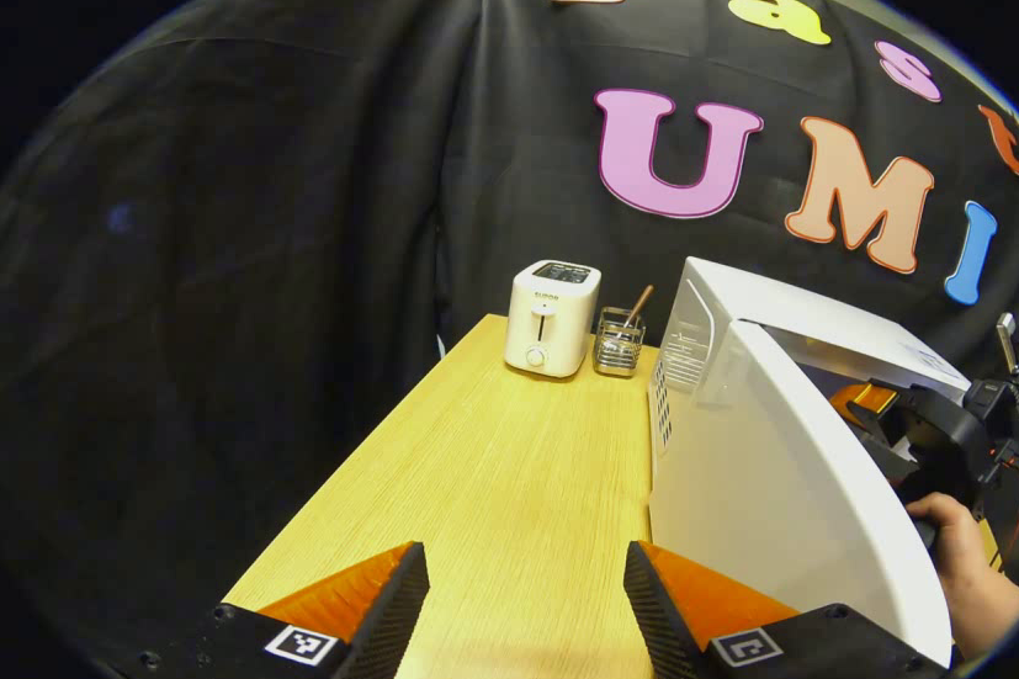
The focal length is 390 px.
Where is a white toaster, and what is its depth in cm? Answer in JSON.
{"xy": [551, 318], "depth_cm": 55.6}
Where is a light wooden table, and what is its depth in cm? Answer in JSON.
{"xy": [507, 508], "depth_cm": 35.9}
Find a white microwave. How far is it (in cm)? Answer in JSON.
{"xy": [789, 422], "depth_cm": 18.1}
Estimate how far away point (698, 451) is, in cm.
30.1
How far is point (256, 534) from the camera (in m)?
0.450
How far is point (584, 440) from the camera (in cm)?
47.6
